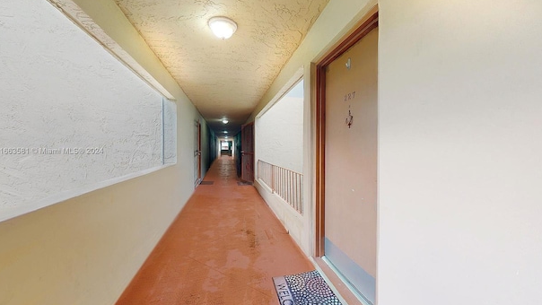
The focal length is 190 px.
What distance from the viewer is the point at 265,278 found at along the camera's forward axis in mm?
1653

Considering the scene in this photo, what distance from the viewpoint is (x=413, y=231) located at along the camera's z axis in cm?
82

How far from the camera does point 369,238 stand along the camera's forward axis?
4.12ft

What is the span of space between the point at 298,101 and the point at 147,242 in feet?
12.6

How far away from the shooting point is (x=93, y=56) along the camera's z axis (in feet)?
4.76

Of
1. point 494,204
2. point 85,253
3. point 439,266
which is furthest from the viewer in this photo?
point 85,253

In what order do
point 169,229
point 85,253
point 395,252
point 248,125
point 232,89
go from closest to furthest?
point 395,252
point 85,253
point 169,229
point 232,89
point 248,125

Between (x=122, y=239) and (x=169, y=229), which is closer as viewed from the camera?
(x=122, y=239)

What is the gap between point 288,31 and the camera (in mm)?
1817

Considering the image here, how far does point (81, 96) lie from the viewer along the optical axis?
4.39 feet

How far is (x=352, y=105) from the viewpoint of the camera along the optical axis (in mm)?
1418

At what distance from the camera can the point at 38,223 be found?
0.90m

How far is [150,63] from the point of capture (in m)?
2.08

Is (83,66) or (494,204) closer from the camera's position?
(494,204)

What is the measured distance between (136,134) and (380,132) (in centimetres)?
233

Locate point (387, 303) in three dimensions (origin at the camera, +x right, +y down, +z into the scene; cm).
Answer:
(61, 79, 97)

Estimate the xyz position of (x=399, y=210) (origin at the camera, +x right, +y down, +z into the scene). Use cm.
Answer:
(61, 28, 88)

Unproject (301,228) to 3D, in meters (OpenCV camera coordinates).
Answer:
(0.34, 0.85, 2.11)

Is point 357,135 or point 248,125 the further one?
point 248,125

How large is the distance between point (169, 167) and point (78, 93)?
1.61 m

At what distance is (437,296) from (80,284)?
1830mm

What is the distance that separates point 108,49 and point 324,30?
1.74 metres

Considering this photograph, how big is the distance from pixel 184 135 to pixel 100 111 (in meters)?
2.21
